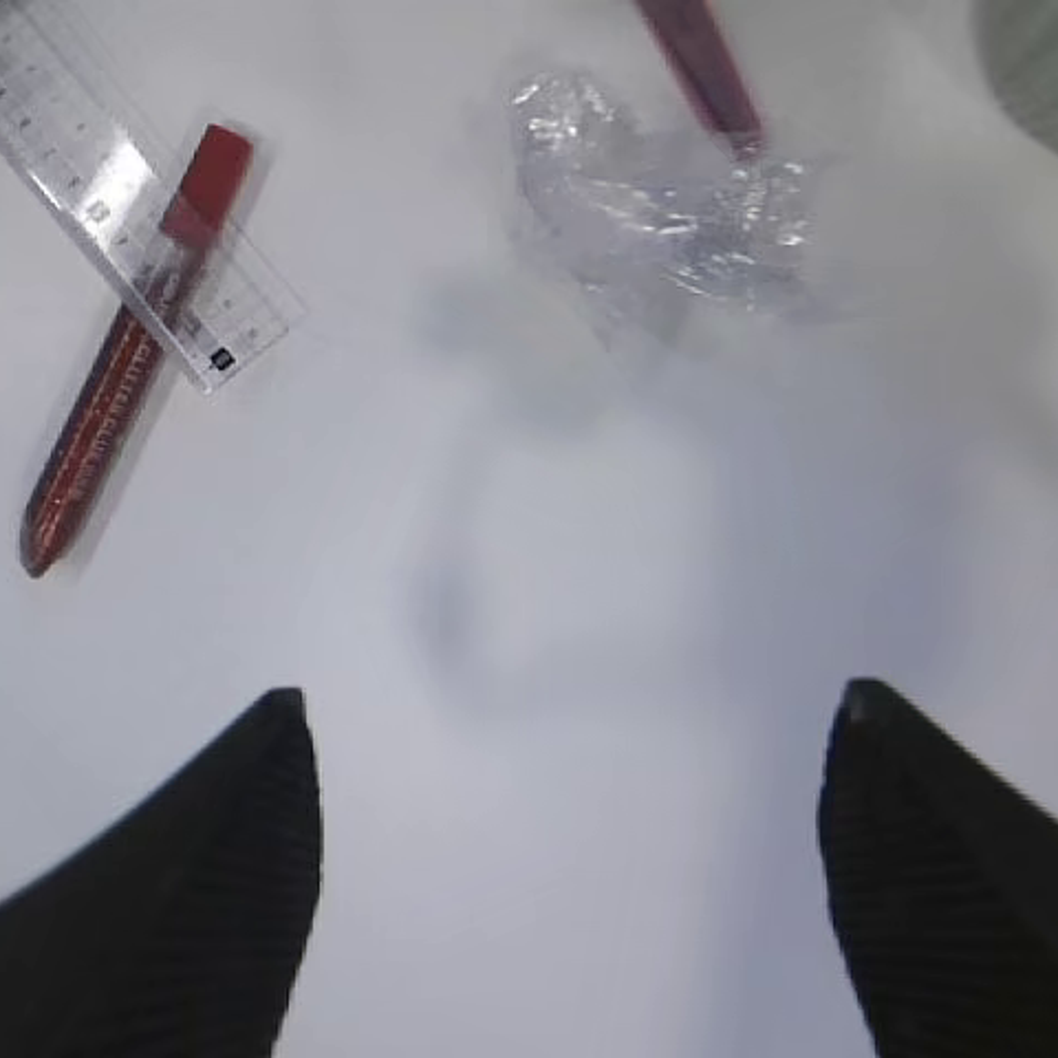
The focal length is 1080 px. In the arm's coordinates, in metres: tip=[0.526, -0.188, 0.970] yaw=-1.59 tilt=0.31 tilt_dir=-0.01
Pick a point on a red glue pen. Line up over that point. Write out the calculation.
Red glue pen: at (126, 373)
Spot straight below the gripper: (555, 500)
Offset right in the picture: about -0.115 m
Offset up in the picture: about 0.035 m
Picture right, in the arm's axes = (cos(yaw), sin(yaw)) = (cos(-1.59), sin(-1.59)) = (-0.019, -1.000)
Picture up, in the arm's axes = (-sin(yaw), cos(yaw)) = (1.000, -0.019)
Move = offset right * picture right + offset up * picture up = -0.115 * (-0.019, -1.000) + 0.035 * (1.000, -0.019) = (0.037, 0.114) m
Target = tip + move = (0.526, -0.188) + (0.037, 0.114) = (0.563, -0.074) m
Length of the move = sqrt(0.037^2 + 0.114^2) = 0.120 m
Lined up to begin with (within 0.02 m)? 0.120 >= 0.02, so no
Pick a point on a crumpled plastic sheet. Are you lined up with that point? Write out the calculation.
Crumpled plastic sheet: at (657, 203)
Spot straight below the gripper: (555, 500)
Offset right in the picture: about 0.028 m
Offset up in the picture: about 0.082 m
Picture right, in the arm's axes = (cos(yaw), sin(yaw)) = (cos(-1.59), sin(-1.59)) = (-0.019, -1.000)
Picture up, in the arm's axes = (-sin(yaw), cos(yaw)) = (1.000, -0.019)
Move = offset right * picture right + offset up * picture up = 0.028 * (-0.019, -1.000) + 0.082 * (1.000, -0.019) = (0.081, -0.030) m
Target = tip + move = (0.526, -0.188) + (0.081, -0.030) = (0.607, -0.218) m
Length of the move = sqrt(0.081^2 + (-0.030)^2) = 0.086 m
Lined up (within 0.02 m)? 0.086 >= 0.02, so no
